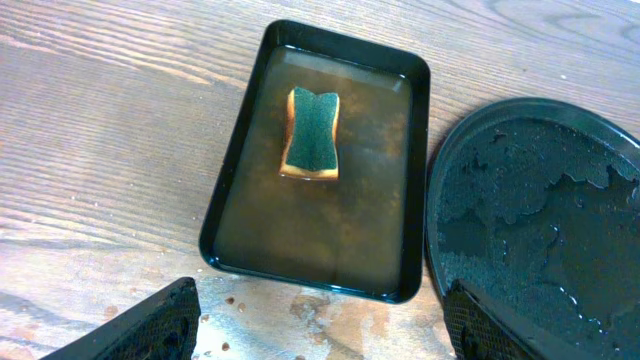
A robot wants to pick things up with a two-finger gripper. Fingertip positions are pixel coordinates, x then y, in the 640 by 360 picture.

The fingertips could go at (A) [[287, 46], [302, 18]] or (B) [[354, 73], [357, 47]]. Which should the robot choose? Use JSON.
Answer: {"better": "B", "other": "off_balance"}

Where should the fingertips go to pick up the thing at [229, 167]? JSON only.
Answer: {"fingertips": [[228, 131], [256, 138]]}

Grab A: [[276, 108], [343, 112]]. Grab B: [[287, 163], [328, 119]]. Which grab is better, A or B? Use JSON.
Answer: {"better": "A", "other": "too_narrow"}

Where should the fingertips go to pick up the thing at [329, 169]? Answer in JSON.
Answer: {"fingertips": [[275, 137], [341, 144]]}

